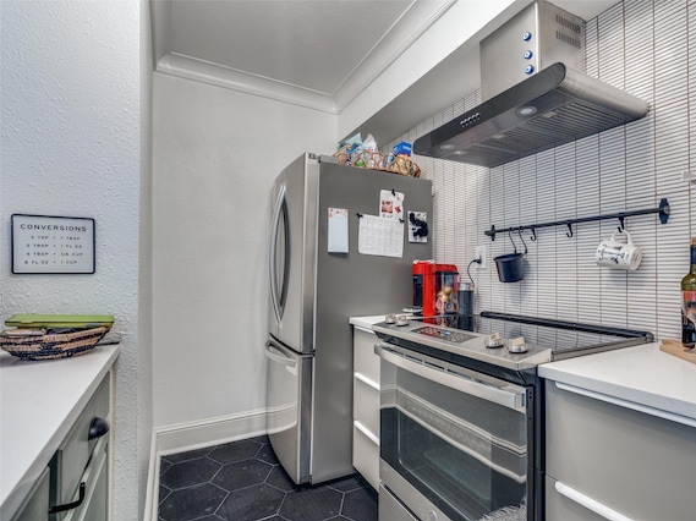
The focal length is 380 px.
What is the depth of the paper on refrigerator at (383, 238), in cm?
214.1
